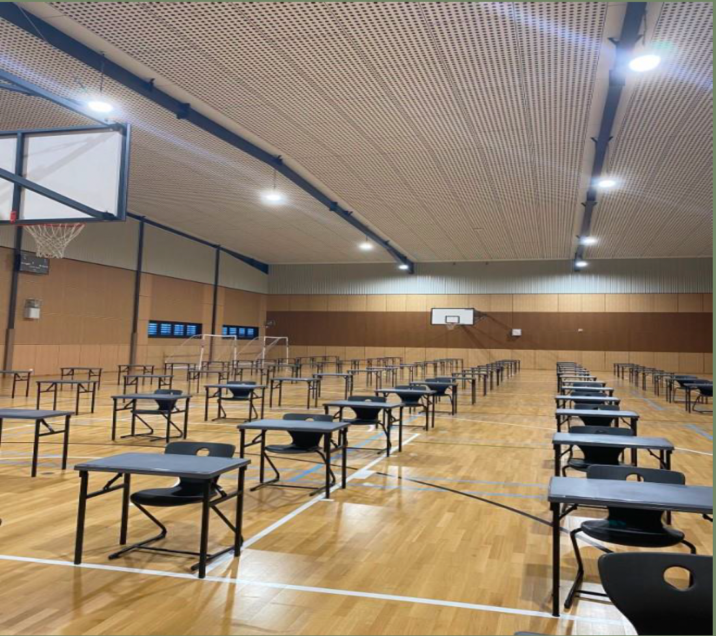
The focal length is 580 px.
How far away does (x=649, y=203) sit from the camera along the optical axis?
53.7ft

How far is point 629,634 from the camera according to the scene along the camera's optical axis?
9.78 ft

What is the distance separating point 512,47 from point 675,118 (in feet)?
14.0

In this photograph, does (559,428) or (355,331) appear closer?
(559,428)

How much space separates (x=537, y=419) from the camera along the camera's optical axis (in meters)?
11.4

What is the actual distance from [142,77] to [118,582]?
8.78 meters

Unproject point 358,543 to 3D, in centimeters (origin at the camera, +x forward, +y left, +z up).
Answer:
(425, 0, -166)

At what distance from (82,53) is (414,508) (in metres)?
8.09

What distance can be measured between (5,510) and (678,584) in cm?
513

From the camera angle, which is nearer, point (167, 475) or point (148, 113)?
point (167, 475)

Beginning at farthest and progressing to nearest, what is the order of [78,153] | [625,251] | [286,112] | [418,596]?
1. [625,251]
2. [286,112]
3. [78,153]
4. [418,596]

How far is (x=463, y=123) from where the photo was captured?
1084cm

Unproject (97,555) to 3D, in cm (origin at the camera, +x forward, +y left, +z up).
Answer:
(389, 176, -160)

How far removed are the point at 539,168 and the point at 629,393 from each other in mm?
7881

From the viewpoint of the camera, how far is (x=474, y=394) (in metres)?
14.4

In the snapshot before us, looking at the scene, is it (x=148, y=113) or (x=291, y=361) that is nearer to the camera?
(x=148, y=113)

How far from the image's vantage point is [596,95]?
969 centimetres

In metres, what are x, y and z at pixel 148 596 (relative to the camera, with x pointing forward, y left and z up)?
(3.28, 1.20, -1.59)

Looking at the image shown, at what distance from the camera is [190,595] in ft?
10.8

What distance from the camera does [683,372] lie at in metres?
27.0

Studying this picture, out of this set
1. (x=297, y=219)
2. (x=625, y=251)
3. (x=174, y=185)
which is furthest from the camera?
(x=625, y=251)

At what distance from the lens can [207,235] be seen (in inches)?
957

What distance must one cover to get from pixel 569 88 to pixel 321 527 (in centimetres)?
799
